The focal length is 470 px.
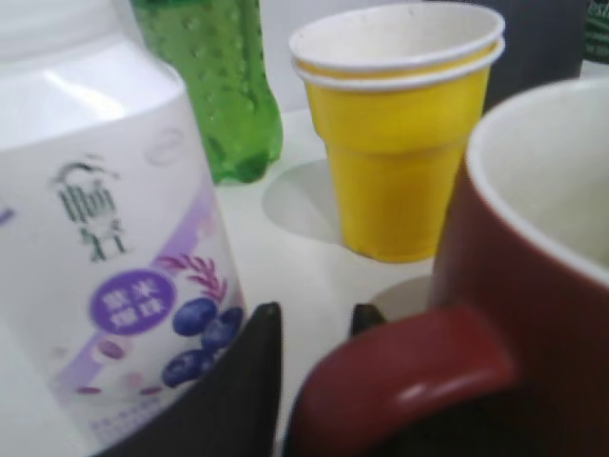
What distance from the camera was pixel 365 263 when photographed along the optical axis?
0.19 metres

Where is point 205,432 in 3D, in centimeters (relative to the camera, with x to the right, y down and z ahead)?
(-1.4, 3.1, 6.6)

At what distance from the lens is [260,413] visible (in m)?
0.07

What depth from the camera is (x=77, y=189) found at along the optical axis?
9.5 cm

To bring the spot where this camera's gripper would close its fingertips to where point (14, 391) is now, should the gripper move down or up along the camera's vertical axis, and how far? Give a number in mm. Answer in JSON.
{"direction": "down", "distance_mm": 23}

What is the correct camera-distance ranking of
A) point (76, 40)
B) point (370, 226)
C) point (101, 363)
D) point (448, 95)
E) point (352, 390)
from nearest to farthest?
1. point (352, 390)
2. point (76, 40)
3. point (101, 363)
4. point (448, 95)
5. point (370, 226)

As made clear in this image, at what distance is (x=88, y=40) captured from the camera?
96 millimetres

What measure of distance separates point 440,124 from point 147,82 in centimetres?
8.9

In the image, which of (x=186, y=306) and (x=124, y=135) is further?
(x=186, y=306)

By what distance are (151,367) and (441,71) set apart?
0.377 feet

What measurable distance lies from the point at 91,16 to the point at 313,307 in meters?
0.12

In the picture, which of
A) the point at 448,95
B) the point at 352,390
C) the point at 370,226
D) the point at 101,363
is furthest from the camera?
the point at 370,226

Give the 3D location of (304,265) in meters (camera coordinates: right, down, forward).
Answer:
(0.000, 0.021, 0.190)

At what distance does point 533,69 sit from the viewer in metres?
0.22

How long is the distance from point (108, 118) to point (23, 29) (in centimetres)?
2.1

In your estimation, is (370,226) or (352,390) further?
(370,226)

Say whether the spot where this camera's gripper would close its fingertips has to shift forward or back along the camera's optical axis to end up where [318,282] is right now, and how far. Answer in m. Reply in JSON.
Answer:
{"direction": "forward", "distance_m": 0.061}

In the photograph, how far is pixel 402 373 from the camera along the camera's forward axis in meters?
0.07

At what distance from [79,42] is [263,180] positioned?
6.43 inches

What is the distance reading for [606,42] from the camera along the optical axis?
244mm

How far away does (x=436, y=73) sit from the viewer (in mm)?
136

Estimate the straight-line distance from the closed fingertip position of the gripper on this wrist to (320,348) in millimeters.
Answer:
35

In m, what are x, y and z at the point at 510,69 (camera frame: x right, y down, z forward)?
(0.097, -0.067, 0.222)

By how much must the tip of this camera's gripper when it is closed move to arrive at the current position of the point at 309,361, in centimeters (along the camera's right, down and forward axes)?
(-0.1, 1.2, 3.1)

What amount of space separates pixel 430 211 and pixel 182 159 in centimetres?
9.9

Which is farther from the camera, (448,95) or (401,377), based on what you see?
(448,95)

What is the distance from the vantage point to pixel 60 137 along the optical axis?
0.297ft
